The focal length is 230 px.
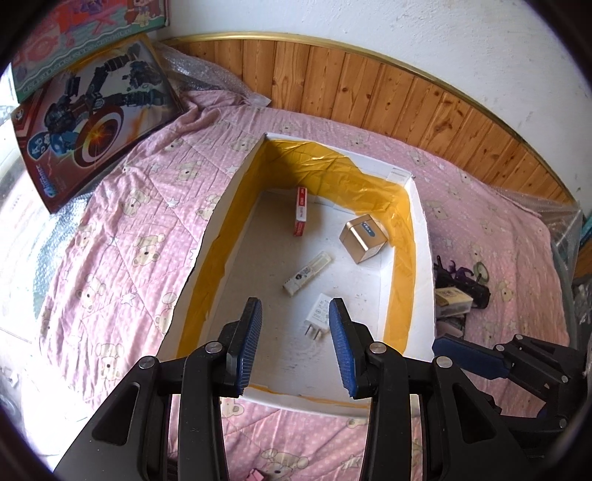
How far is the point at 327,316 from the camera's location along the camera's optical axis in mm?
266

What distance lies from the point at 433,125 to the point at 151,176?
0.716 m

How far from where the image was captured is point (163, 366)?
68 mm

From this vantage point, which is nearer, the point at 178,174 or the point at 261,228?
the point at 261,228

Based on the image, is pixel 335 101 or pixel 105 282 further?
pixel 335 101

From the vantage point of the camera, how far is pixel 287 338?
26.6 centimetres

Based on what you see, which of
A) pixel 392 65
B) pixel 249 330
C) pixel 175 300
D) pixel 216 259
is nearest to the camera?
pixel 249 330

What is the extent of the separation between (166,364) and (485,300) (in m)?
0.452

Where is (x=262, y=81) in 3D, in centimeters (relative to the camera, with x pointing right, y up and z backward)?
(-8.5, 46.1, -51.8)

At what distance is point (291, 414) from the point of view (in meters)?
0.216

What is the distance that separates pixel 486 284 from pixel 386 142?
437 mm

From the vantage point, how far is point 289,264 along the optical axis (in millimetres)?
321

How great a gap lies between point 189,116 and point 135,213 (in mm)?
297

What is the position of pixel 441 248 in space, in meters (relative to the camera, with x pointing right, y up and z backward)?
(0.287, -0.007, -0.374)

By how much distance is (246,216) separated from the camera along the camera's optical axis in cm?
32.8

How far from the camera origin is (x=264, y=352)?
254mm

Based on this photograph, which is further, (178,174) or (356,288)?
(178,174)

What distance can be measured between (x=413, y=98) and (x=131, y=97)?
0.720 meters

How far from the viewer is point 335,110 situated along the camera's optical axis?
55.1 centimetres

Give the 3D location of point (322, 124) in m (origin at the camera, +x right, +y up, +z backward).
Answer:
(0.077, 0.321, -0.545)

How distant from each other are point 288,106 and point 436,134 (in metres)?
0.440

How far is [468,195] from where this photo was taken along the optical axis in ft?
1.613

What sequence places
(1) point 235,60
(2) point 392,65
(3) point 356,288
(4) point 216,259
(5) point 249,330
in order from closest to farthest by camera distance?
(5) point 249,330 < (4) point 216,259 < (3) point 356,288 < (2) point 392,65 < (1) point 235,60
